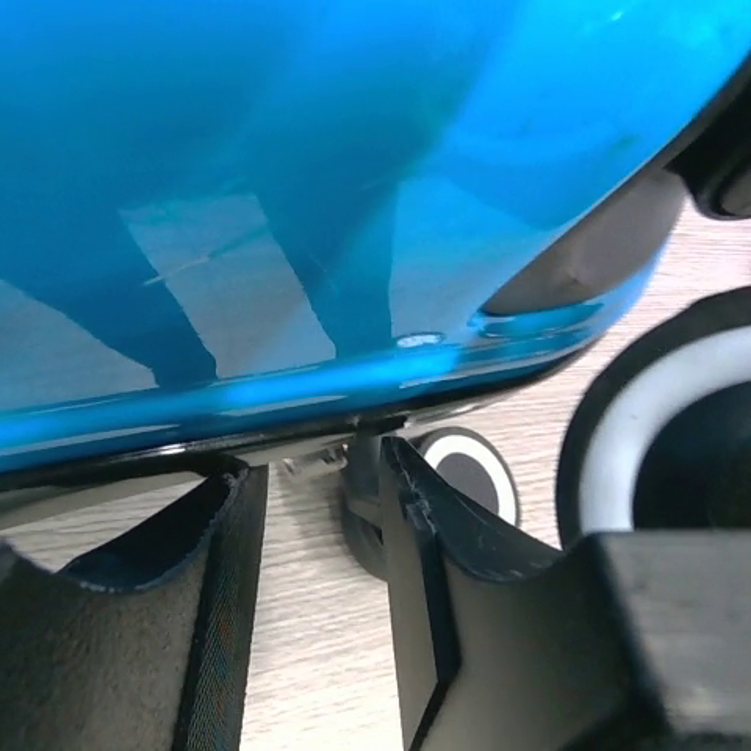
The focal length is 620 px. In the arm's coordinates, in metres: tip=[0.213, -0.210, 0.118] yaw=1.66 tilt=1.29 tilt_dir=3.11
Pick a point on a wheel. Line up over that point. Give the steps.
Wheel: at (707, 426)
Where the gripper would land: (328, 454)
Offset right in the image ≈ 0.011 m
Offset up in the image ≈ -0.019 m (measured in the arm's xy plane; from this camera angle, the point appears above the landing spot)
Image right, in the arm's axes = (cos(yaw), sin(yaw)) = (cos(1.66), sin(1.66)) = (-0.089, 0.996)
Image up, in the arm's axes = (-sin(yaw), cos(yaw)) = (-0.996, -0.089)
Move = offset right · image right + offset up · image up = 0.011 · (-0.089, 0.996) + (-0.019) · (-0.996, -0.089) = (0.018, 0.013) m
Target = tip + move = (0.213, -0.210) + (0.018, 0.013) = (0.231, -0.197) m
Length of the move = √(0.018² + 0.013²) = 0.022 m
Lined up already (within 0.02 m)? 0.022 ≥ 0.02, so no
